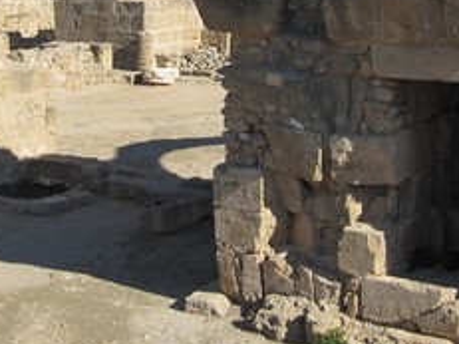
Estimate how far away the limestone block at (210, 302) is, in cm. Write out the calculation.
Endpoints: (184, 300), (231, 307)
Actual size ~ 31.1 cm
Size in the image = sqrt((231 - 184)**2 + (307 - 300)**2) = 48 px
Focal length ~ 1010 px
Distance from the camera = focal length * actual size / size in the image = 1010 * 31.1 / 48 = 654.4 cm
